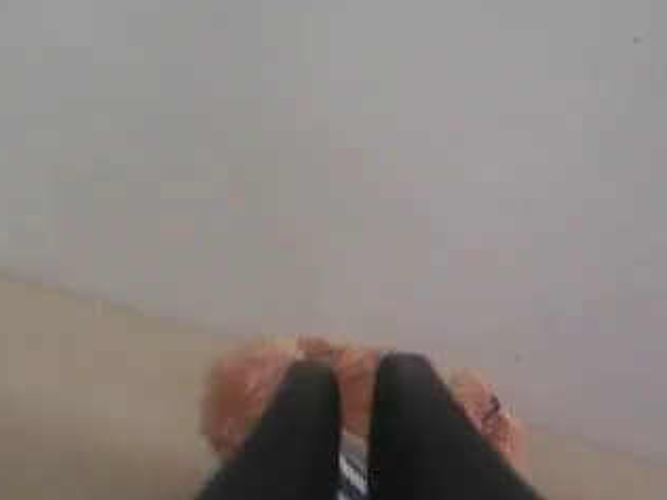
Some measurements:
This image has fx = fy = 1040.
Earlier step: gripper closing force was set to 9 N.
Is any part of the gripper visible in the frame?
Yes, at the bottom
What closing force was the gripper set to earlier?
The gripper closing force was set to 9 N.
ok so the spot at (x=243, y=393) and the point at (x=98, y=254), which one is further away from the camera in this shot
point at (x=98, y=254)
What's the depth to the point at (x=634, y=17) in cm? A rough figure will do. Digits only.
65
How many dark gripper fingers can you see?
There are two dark gripper fingers.
depth of the point at (x=516, y=376)
I need it in cm. A rough figure will do. Digits only.
75
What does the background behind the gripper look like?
Plain pale grey and tan surfaces
